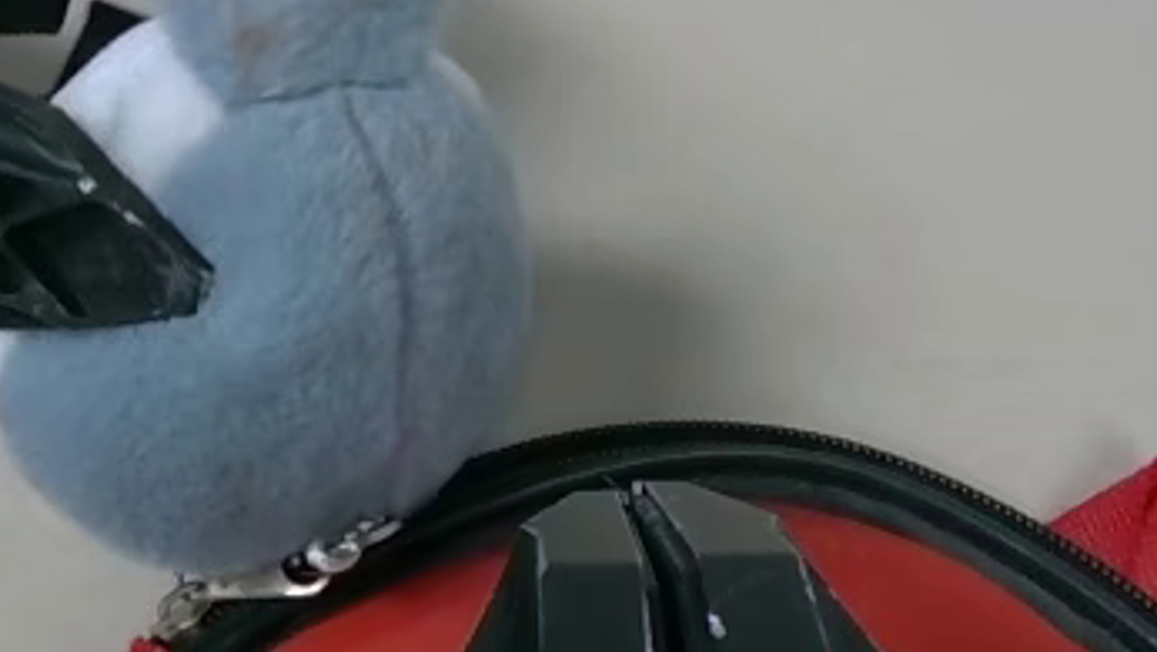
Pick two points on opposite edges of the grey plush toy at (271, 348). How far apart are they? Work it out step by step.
Real span ~ 7.0 cm
Edge pixels: (155, 14), (337, 535)
Span in the image = sqrt((337 - 155)**2 + (535 - 14)**2) = 552 px
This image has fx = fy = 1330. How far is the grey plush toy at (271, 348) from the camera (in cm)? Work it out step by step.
Distance from the camera = focal length * real span / span in the image = 1330 * 7.0 / 552 = 16.9 cm
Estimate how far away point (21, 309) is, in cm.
16.4
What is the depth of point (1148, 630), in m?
0.171
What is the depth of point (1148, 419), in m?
0.206
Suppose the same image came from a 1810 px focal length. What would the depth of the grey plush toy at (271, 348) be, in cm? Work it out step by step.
Distance from the camera = focal length * real span / span in the image = 1810 * 7.0 / 552 = 23.0 cm
